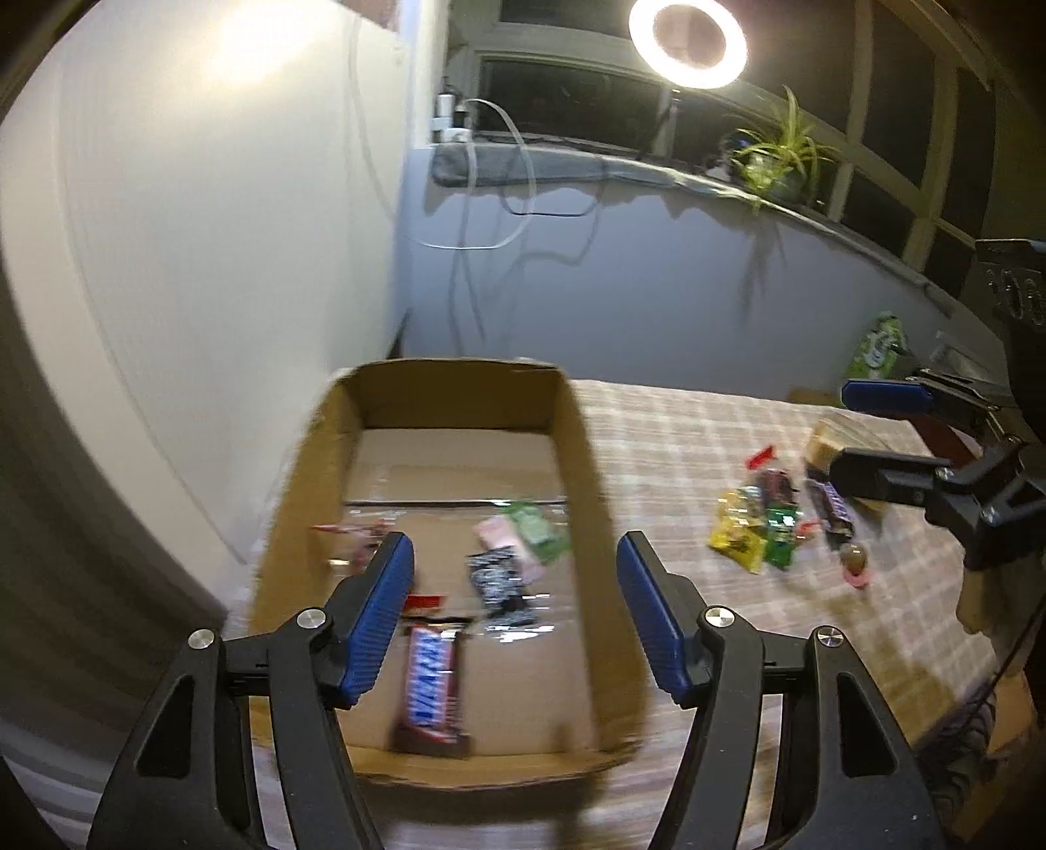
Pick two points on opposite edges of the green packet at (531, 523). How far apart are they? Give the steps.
Real size ≈ 4.8 cm
Opposite edges: (513, 501), (559, 555)
Size in the image = √((559 − 513)² + (555 − 501)²) = 71 px
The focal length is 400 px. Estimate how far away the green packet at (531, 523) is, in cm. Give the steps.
Depth = focal length × real size ÷ size in the image = 400 × 4.8 ÷ 71 = 27.0 cm
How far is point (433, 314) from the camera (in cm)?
77.5
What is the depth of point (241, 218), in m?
0.20
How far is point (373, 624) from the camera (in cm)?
7.8
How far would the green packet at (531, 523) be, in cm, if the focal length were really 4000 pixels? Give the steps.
Depth = focal length × real size ÷ size in the image = 4000 × 4.8 ÷ 71 = 270.4 cm
